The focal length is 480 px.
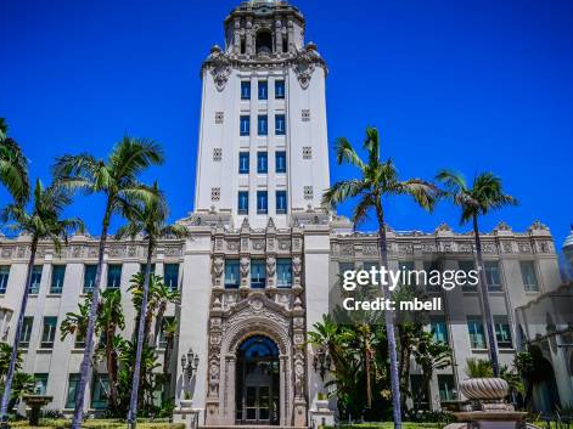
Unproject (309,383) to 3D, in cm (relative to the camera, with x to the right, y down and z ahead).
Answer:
(144, 1075, 3074)

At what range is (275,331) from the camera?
108ft

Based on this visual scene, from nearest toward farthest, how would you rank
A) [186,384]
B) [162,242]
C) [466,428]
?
[466,428] → [186,384] → [162,242]

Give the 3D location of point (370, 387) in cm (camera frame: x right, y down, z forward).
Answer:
(489, 1011, 2850)

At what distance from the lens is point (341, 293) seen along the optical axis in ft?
109

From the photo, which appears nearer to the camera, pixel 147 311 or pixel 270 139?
pixel 147 311

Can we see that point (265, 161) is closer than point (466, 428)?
No

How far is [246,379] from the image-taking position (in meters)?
33.1

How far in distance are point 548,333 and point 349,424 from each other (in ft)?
44.8

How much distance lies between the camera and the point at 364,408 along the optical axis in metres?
28.6

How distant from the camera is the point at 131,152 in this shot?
2195cm

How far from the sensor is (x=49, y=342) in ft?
113

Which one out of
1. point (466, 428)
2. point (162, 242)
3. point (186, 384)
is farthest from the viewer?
point (162, 242)

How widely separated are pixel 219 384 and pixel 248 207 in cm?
1504

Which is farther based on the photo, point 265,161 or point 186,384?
point 265,161

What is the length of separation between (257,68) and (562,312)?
32.7 metres

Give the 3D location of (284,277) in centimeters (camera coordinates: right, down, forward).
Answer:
(-20, 455, 3465)

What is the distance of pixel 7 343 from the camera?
1340 inches

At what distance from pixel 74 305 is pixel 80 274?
2.43 metres

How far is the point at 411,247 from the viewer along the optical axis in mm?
35767

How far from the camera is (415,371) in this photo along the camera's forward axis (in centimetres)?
3241

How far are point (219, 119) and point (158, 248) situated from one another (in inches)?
542

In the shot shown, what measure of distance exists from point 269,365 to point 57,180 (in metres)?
19.3
